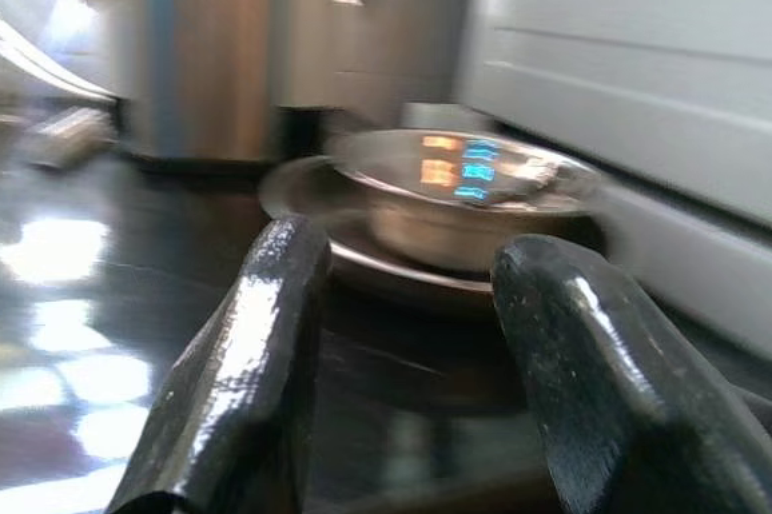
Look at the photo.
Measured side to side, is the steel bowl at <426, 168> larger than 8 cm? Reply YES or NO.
YES
